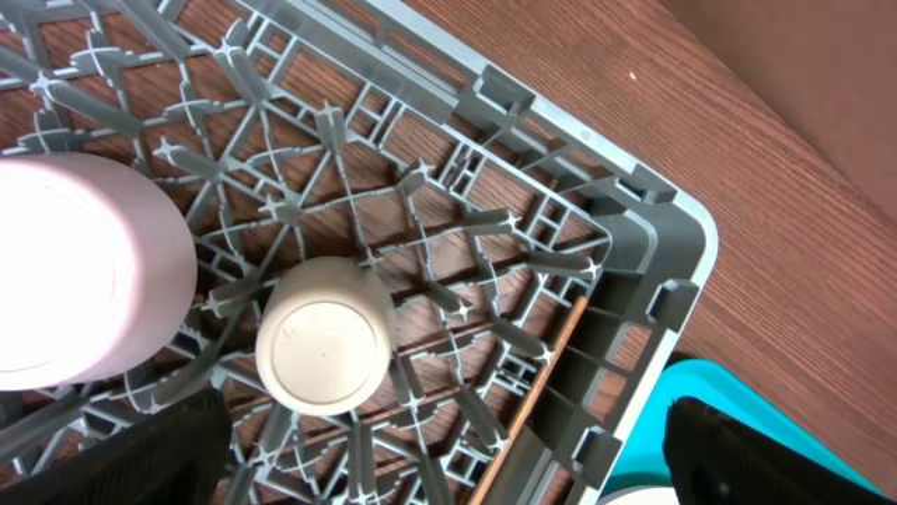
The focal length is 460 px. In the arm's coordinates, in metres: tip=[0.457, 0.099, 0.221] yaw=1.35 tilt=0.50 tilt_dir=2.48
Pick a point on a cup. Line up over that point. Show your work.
Cup: pixel (323, 337)
Where the gripper would land: (391, 329)
Error right in the picture ~ -0.029 m
Error up in the picture ~ -0.002 m
Picture right, in the arm's axes = (cos(yaw), sin(yaw)) = (cos(1.35), sin(1.35)) = (0.219, 0.976)
Picture up, in the arm's axes = (-sin(yaw), cos(yaw)) = (-0.976, 0.219)
Move = error right * picture right + error up * picture up = -0.029 * (0.219, 0.976) + (-0.002) * (-0.976, 0.219) = (-0.004, -0.029) m
Goal = tip + move = (0.457, 0.099) + (-0.004, -0.029) = (0.453, 0.070) m
Length of the move = sqrt((-0.004)**2 + (-0.029)**2) = 0.029 m
Lined up already (within 0.02 m)? 0.029 >= 0.02, so no
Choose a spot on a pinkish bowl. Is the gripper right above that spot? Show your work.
Pinkish bowl: pixel (77, 267)
Where the gripper would land: (391, 329)
Error right in the picture ~ -0.130 m
Error up in the picture ~ 0.027 m
Picture right, in the arm's axes = (cos(yaw), sin(yaw)) = (cos(1.35), sin(1.35)) = (0.219, 0.976)
Picture up, in the arm's axes = (-sin(yaw), cos(yaw)) = (-0.976, 0.219)
Move = error right * picture right + error up * picture up = -0.130 * (0.219, 0.976) + 0.027 * (-0.976, 0.219) = (-0.055, -0.121) m
Goal = tip + move = (0.457, 0.099) + (-0.055, -0.121) = (0.402, -0.022) m
Length of the move = sqrt((-0.055)**2 + (-0.121)**2) = 0.133 m
Lined up (within 0.02 m)? 0.133 >= 0.02, so no
